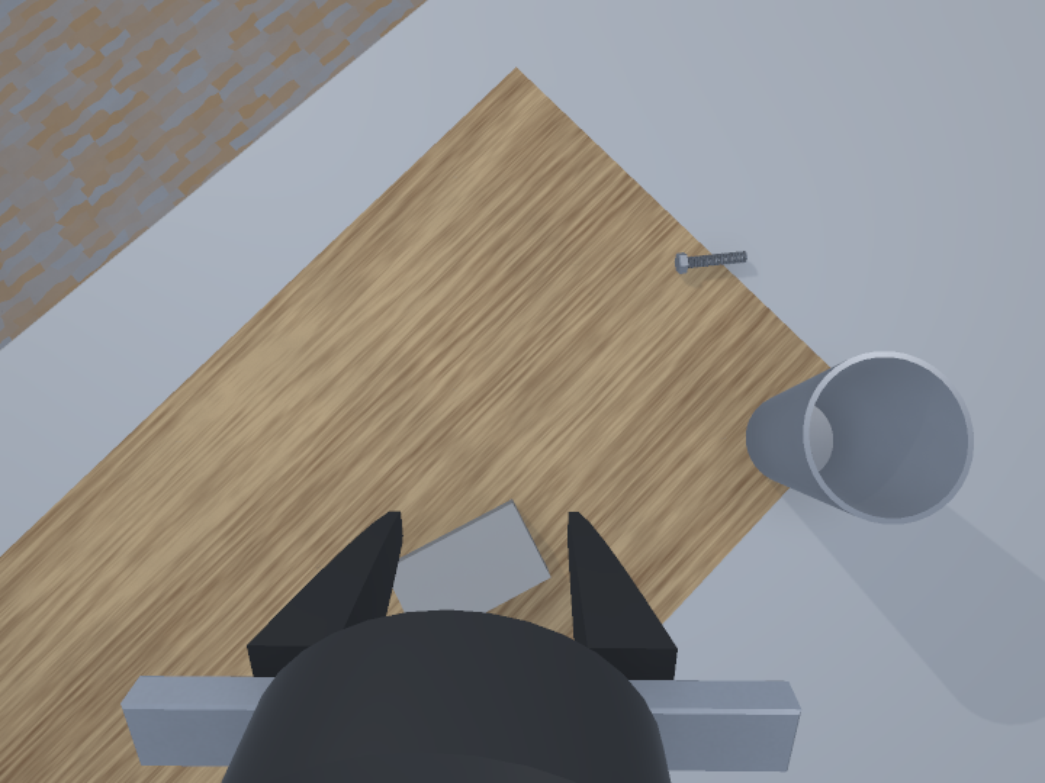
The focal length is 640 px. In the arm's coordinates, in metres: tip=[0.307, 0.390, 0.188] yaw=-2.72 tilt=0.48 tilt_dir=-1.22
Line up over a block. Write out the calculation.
Block: at (472, 566)
Going straight down, the gripper lands at: (499, 472)
Error right in the image: about -0.016 m
Error up in the image: about -0.054 m
Image right, in the arm's axes = (cos(yaw), sin(yaw)) = (cos(-2.72), sin(-2.72)) = (-0.912, -0.409)
Image up, in the arm's axes = (-sin(yaw), cos(yaw)) = (0.409, -0.912)
Move = error right * image right + error up * image up = -0.016 * (-0.912, -0.409) + (-0.054) * (0.409, -0.912) = (-0.007, 0.056) m
Goal = tip + move = (0.307, 0.390) + (-0.007, 0.056) = (0.300, 0.446) m
Length of the move = sqrt((-0.007)^2 + 0.056^2) = 0.056 m
Lined up to begin with (within 0.02 m)? 0.056 >= 0.02, so no
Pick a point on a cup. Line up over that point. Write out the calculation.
Cup: at (868, 438)
Going straight down, the gripper lands at: (499, 472)
Error right in the image: about 0.225 m
Error up in the image: about 0.024 m
Image right, in the arm's axes = (cos(yaw), sin(yaw)) = (cos(-2.72), sin(-2.72)) = (-0.912, -0.409)
Image up, in the arm's axes = (-sin(yaw), cos(yaw)) = (0.409, -0.912)
Move = error right * image right + error up * image up = 0.225 * (-0.912, -0.409) + 0.024 * (0.409, -0.912) = (-0.195, -0.114) m
Goal = tip + move = (0.307, 0.390) + (-0.195, -0.114) = (0.112, 0.276) m
Length of the move = sqrt((-0.195)^2 + (-0.114)^2) = 0.226 m
Lined up to begin with (within 0.02 m)? 0.226 >= 0.02, so no
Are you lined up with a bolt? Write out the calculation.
Bolt: at (707, 260)
Going straight down, the gripper lands at: (499, 472)
Error right in the image: about 0.138 m
Error up in the image: about 0.142 m
Image right, in the arm's axes = (cos(yaw), sin(yaw)) = (cos(-2.72), sin(-2.72)) = (-0.912, -0.409)
Image up, in the arm's axes = (-sin(yaw), cos(yaw)) = (0.409, -0.912)
Move = error right * image right + error up * image up = 0.138 * (-0.912, -0.409) + 0.142 * (0.409, -0.912) = (-0.068, -0.186) m
Goal = tip + move = (0.307, 0.390) + (-0.068, -0.186) = (0.239, 0.204) m
Length of the move = sqrt((-0.068)^2 + (-0.186)^2) = 0.198 m
Lined up (within 0.02 m)? 0.198 >= 0.02, so no
